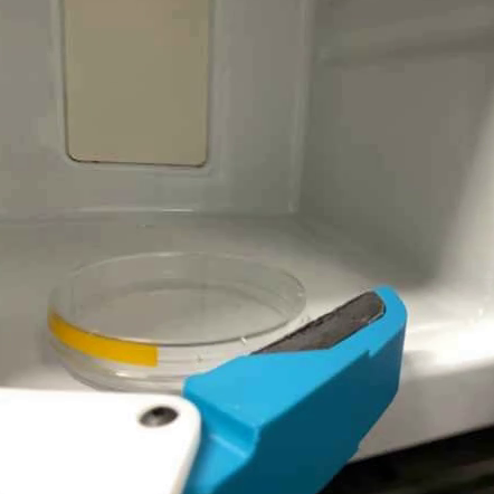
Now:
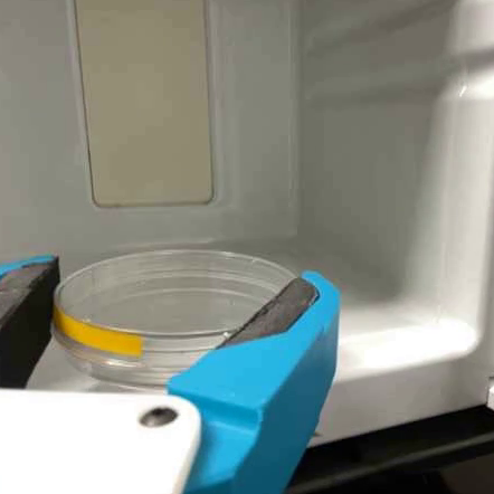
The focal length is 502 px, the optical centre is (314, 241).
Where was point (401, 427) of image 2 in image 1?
[443, 439]
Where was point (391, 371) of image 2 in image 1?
[440, 376]
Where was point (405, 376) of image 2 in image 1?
[454, 381]
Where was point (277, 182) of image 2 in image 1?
[286, 138]
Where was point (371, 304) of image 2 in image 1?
[402, 287]
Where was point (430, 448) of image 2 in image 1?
[477, 466]
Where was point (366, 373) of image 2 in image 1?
[410, 378]
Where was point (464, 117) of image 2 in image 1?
out of view
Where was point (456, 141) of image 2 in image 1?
out of view
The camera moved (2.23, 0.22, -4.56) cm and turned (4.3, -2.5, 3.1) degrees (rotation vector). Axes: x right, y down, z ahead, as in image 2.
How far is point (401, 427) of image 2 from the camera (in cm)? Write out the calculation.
In image 1: (443, 439)
Lens distortion: small
With the camera's turn undone = (443, 439) rotated by (-4.3, 2.5, -3.1) degrees = (483, 479)
Disparity in x = 483 - 401 = 82 px
Pixels from centre = 483 - 314 = 169 px
Depth = (focal length * move right - pixels from centre * move ahead) / disparity = (502 * 2.23 - 169 * (-4.56)) / 82 = (1119.46 - (-770.64)) / 82 = 1890.1 / 82 = 23.0 cm
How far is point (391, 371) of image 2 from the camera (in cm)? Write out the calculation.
In image 1: (440, 376)
Lens distortion: small
With the camera's turn undone = (440, 376) rotated by (-4.3, 2.5, -3.1) degrees = (475, 411)
Disparity in x = 475 - 391 = 84 px
Pixels from centre = 475 - 314 = 161 px
Depth = (focal length * move right - pixels from centre * move ahead) / disparity = (502 * 2.23 - 161 * (-4.56)) / 84 = (1119.46 - (-734.16)) / 84 = 1853.62 / 84 = 22.1 cm
